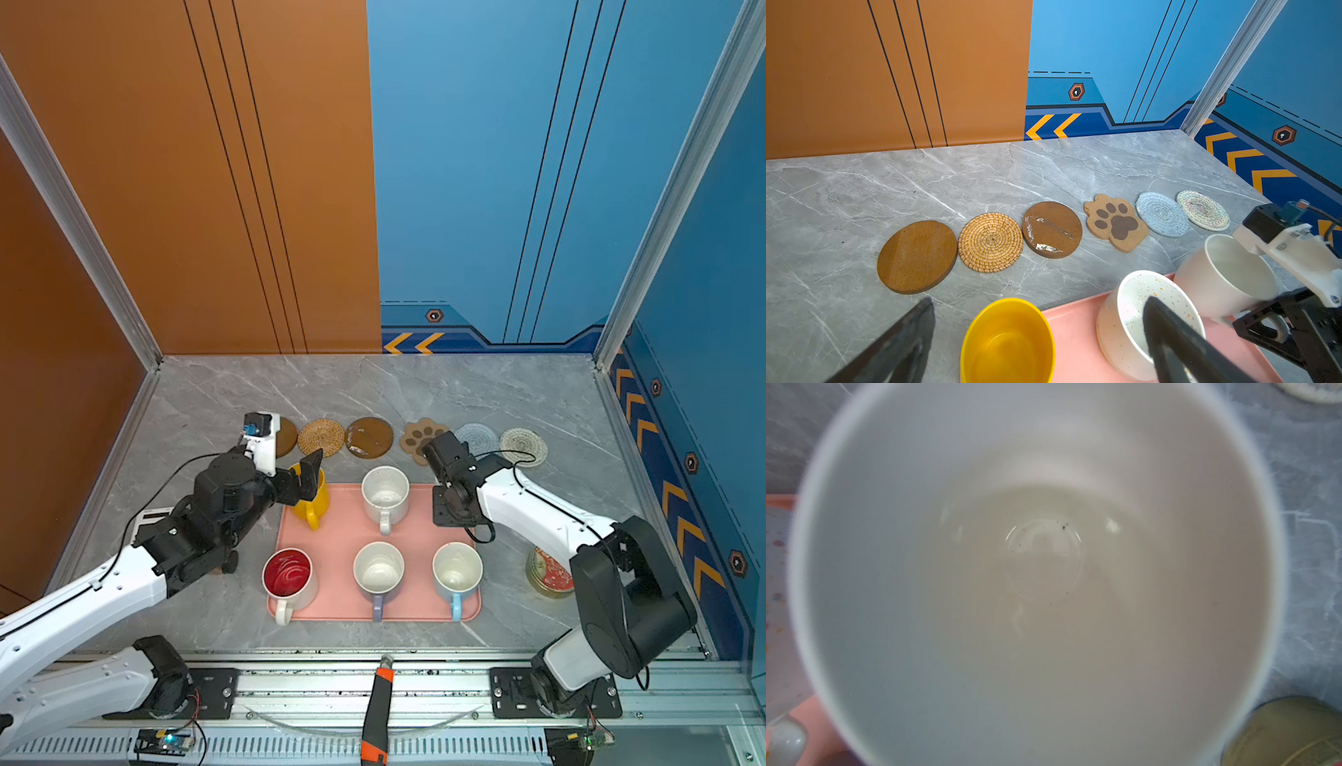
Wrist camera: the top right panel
### Looking at the image, how far left or right of the fingertips is the yellow cup located at (1007, 341)?
3.8 cm to the left.

### How deep is the yellow cup located at (1007, 341) relative to the fingertips, in the gripper's pointing direction?
9.9 cm.

### What's the vertical misalignment between the gripper heading and the yellow cup located at (1007, 341), seen in the wrist cam?
19.4 cm down.

